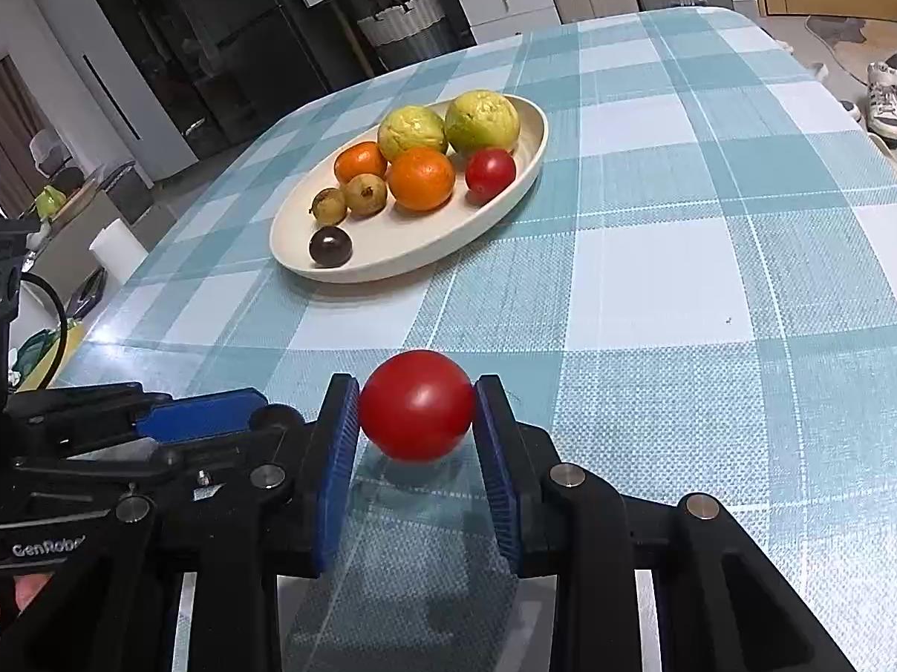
open gripper how much for the red tomato @ (415, 401)? Just about 3 cm.
For my depth test, please say which of the red tomato @ (415, 401) and the blue-white cloth @ (720, 300) is the farther object. Probably the blue-white cloth.
